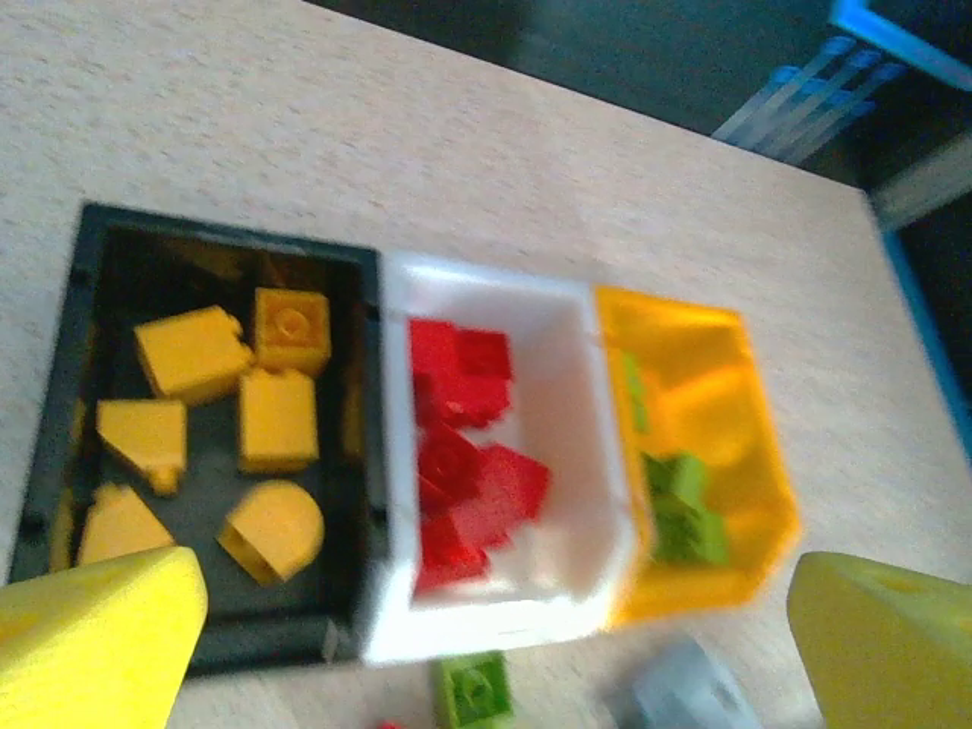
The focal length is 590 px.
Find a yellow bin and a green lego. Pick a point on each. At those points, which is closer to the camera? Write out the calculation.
Yellow bin: at (706, 410), depth ≈ 39.2 cm
Green lego: at (474, 690), depth ≈ 28.1 cm
Comparison: 28.1 < 39.2
Closer to the camera: green lego
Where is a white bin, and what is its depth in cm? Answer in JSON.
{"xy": [549, 319], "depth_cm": 34.2}
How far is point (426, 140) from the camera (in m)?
0.425
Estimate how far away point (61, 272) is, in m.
0.287
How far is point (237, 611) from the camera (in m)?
0.264
